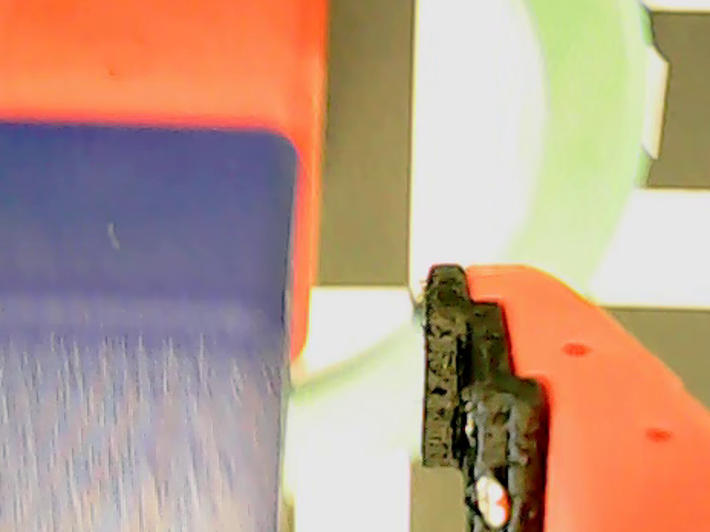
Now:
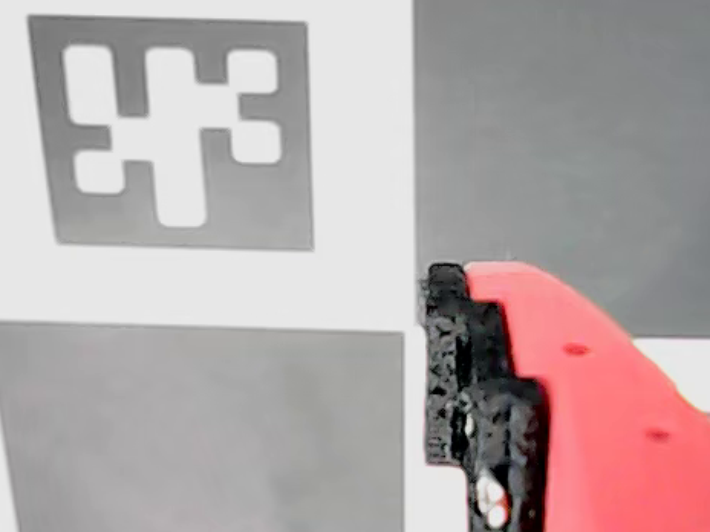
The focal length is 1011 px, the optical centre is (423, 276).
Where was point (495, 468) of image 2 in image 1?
on the gripper
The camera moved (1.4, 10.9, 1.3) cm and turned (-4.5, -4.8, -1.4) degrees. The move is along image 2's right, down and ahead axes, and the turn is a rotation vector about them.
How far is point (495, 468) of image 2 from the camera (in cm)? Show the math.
In image 1: it moves with the camera, so can't triangulate
Estimated depth ~ 9.8 cm
